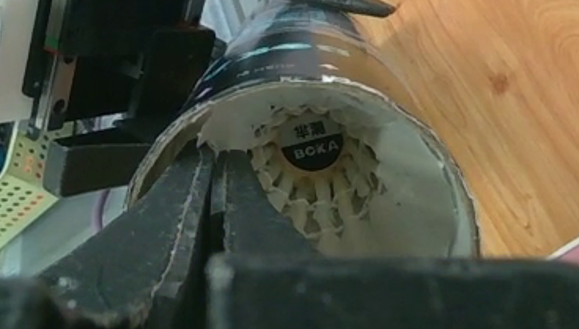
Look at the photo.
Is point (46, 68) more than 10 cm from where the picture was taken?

Yep.

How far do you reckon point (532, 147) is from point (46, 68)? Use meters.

0.295 m.

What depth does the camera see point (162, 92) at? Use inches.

11.2 in.

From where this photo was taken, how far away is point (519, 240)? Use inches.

15.8 in.

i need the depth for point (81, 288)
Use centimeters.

7.3 cm.

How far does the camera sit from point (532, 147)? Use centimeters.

41.7 cm.

